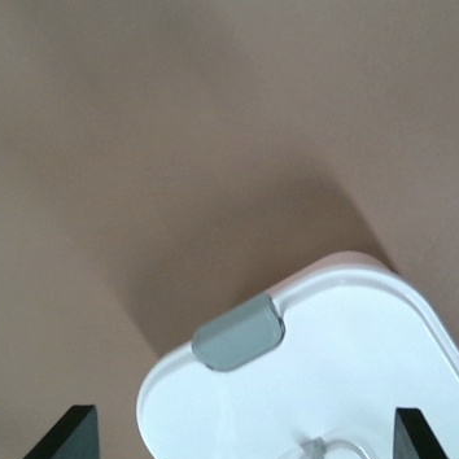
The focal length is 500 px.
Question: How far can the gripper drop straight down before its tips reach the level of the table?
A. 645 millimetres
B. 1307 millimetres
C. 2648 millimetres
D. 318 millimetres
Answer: D. 318 millimetres

